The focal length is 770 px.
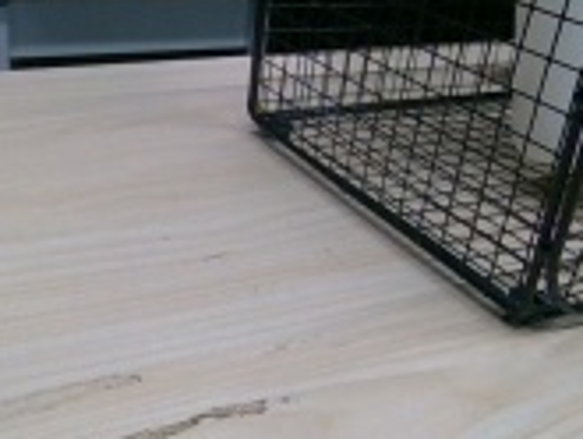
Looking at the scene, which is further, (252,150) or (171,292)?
(252,150)

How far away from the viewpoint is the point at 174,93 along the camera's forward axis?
460mm

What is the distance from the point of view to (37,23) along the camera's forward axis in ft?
6.118

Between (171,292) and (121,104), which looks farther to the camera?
(121,104)

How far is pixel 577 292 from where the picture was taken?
297 mm

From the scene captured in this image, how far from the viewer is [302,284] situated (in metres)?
0.282

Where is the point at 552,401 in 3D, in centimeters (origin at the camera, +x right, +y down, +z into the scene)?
(7.8, 5.5, 23.9)

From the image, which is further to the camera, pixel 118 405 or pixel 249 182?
pixel 249 182

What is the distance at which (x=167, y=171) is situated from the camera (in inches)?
14.10

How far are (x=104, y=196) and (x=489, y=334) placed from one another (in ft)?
0.548

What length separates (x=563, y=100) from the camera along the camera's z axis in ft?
1.136

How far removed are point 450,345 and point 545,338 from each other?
36 millimetres

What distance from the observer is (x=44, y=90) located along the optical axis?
443mm

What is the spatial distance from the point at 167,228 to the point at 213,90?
187 millimetres

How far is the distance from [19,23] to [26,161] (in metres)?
1.675

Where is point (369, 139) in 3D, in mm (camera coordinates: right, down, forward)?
(40, -42, 414)

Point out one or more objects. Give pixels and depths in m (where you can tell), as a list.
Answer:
- basket [556,235]: 0.252 m
- cup [577,23]

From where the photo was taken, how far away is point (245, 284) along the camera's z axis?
0.279 metres
